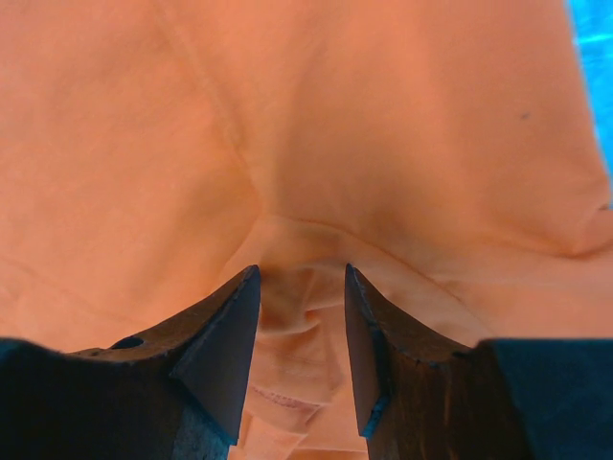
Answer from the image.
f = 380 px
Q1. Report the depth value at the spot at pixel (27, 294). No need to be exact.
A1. In camera coordinates, the spot at pixel (27, 294) has a depth of 7 inches.

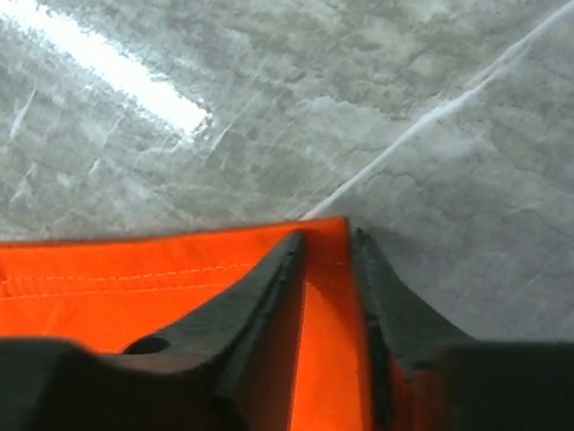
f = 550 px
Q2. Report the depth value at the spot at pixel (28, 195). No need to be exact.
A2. In camera coordinates, the spot at pixel (28, 195) has a depth of 7 inches.

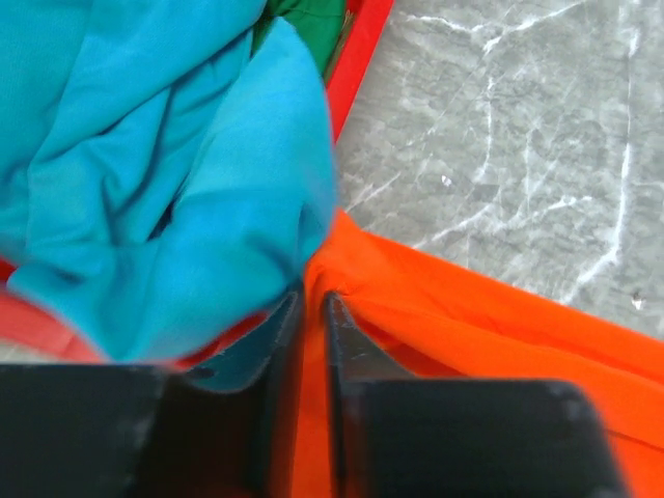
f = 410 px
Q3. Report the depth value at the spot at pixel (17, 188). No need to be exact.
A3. In camera coordinates, the spot at pixel (17, 188) has a depth of 7 inches.

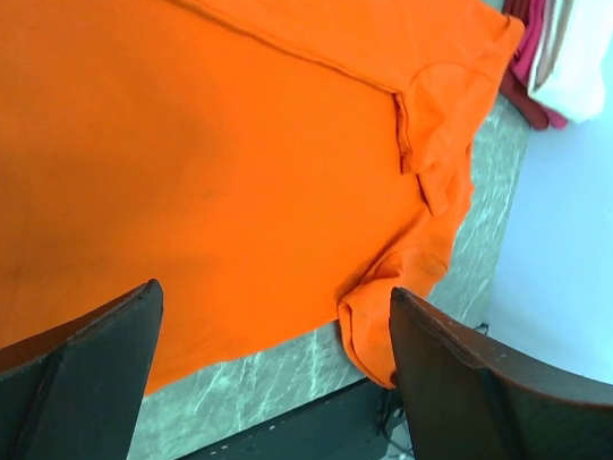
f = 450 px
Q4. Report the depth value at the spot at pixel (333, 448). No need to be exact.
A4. In camera coordinates, the spot at pixel (333, 448) has a depth of 18 inches.

